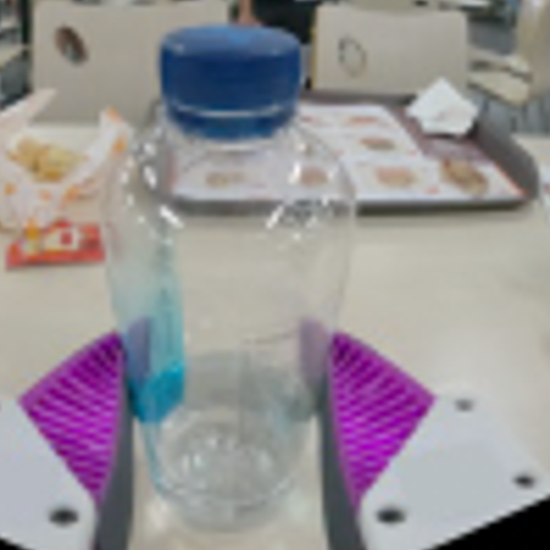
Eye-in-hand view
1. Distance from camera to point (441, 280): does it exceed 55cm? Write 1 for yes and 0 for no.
0
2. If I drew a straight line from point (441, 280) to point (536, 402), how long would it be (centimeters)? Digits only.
13.0
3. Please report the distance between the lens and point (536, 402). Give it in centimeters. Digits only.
26.6
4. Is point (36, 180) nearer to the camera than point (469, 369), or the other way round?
point (469, 369)
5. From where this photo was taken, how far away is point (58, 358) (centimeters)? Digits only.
27.3
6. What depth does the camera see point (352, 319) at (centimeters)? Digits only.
32.5
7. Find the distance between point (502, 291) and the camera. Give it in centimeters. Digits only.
35.0
